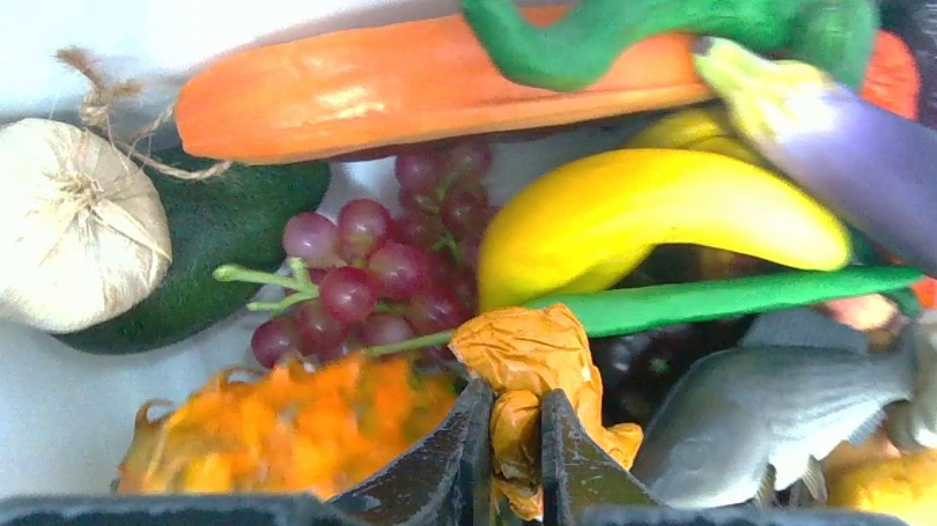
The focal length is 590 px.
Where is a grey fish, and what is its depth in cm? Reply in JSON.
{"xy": [774, 407], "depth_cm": 22.8}
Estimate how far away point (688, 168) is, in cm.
19.6
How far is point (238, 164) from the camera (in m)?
0.171
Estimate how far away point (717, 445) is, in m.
0.205
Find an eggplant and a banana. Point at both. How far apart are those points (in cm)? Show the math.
Eggplant: pixel (909, 189), depth: about 20.7 cm
Banana: pixel (652, 218), depth: about 19.5 cm
Gap across the image: about 9.5 cm
Depth gap = 20.7 - 19.5 = 1.2 cm
Straight-line distance = sqrt(gap across the image^2 + depth gap^2) = sqrt(9.5^2 + 1.2^2) = 9.6 cm
